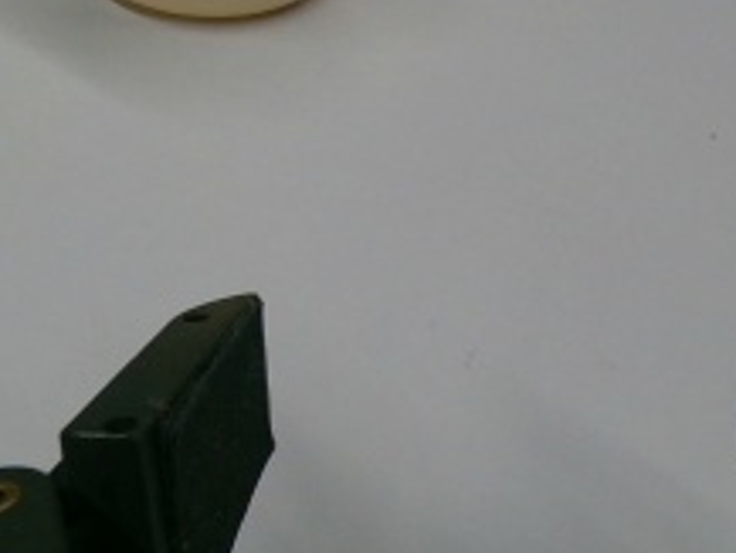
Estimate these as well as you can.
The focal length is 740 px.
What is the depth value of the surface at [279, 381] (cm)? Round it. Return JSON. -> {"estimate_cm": 18}
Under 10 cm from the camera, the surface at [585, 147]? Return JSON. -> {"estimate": false}
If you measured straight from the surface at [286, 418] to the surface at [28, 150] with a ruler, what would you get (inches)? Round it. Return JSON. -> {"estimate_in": 5}
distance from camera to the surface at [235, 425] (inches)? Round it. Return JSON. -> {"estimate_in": 4}
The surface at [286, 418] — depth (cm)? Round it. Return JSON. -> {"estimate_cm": 17}
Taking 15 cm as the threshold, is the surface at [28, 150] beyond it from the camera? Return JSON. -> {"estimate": true}
